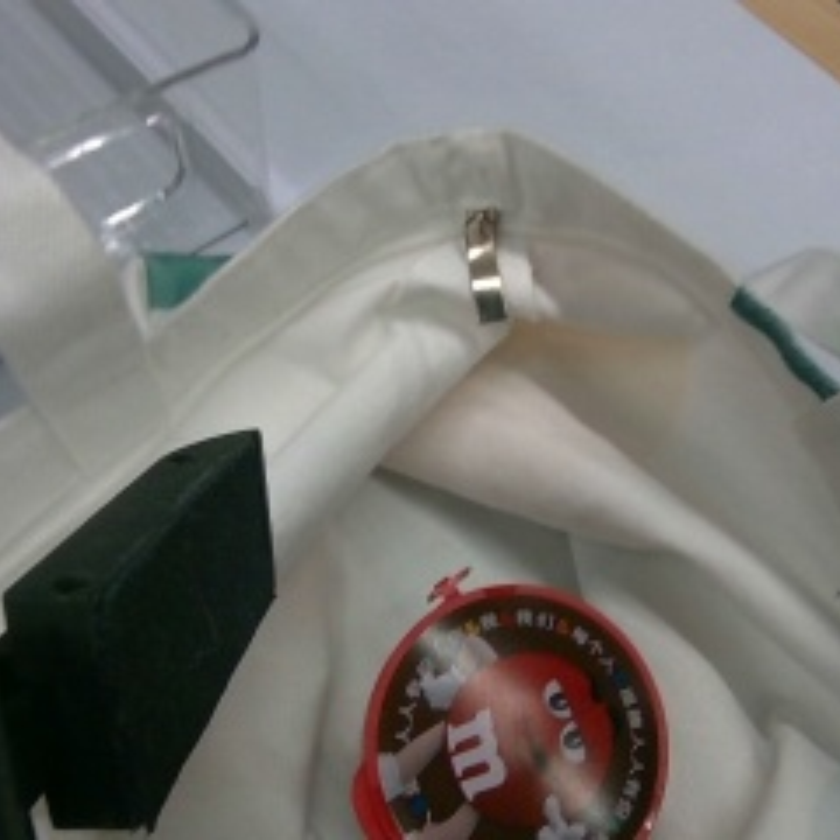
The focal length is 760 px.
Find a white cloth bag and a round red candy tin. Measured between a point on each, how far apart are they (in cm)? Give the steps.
White cloth bag: pixel (596, 446), depth ≈ 21.6 cm
Round red candy tin: pixel (512, 715), depth ≈ 15.5 cm
Offset in the image plane ≈ 5.8 cm
Depth offset = 21.6 − 15.5 = 6.1 cm
Distance = √(offset in the image plane² + depth offset²) = √(5.8² + 6.1²) = 8.4 cm
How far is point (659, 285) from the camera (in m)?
0.205
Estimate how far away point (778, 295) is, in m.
0.217
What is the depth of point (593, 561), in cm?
23.1
